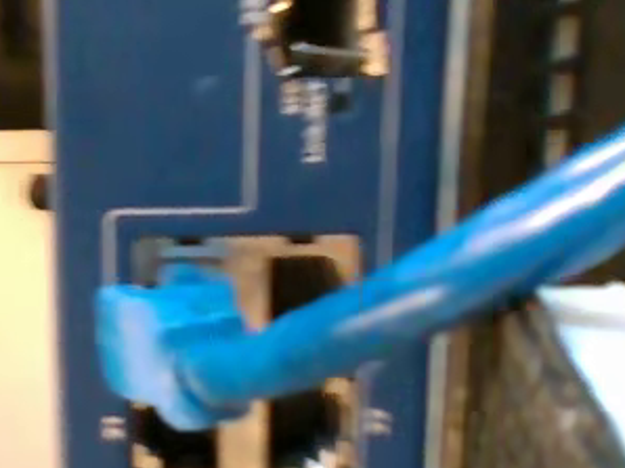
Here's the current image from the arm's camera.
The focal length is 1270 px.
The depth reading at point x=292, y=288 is 15.5 cm.
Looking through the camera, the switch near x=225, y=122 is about 14.5 cm away.
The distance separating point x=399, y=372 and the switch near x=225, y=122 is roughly 3.7 cm.
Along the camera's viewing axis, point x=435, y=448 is 15.3 cm out.
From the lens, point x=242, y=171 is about 14.6 cm away.
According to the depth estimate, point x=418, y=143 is 14.8 cm from the camera.
